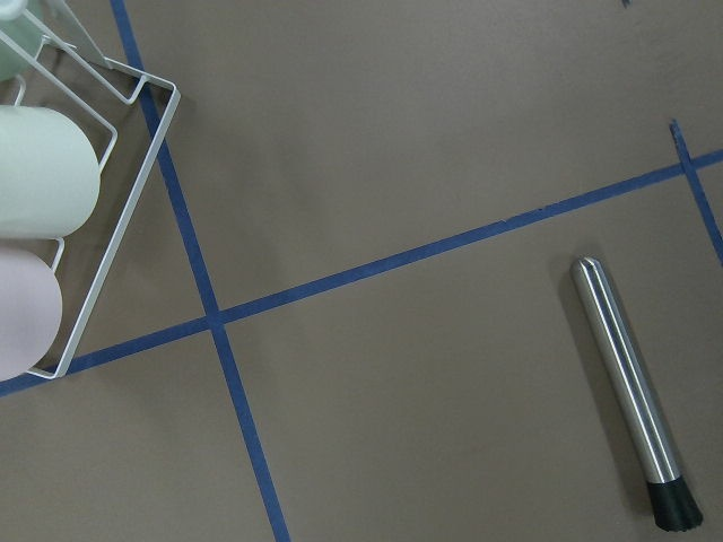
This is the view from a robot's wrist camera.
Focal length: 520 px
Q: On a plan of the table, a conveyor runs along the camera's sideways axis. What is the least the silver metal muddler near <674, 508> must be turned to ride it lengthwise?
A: roughly 73°
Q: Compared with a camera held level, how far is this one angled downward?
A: roughly 82°
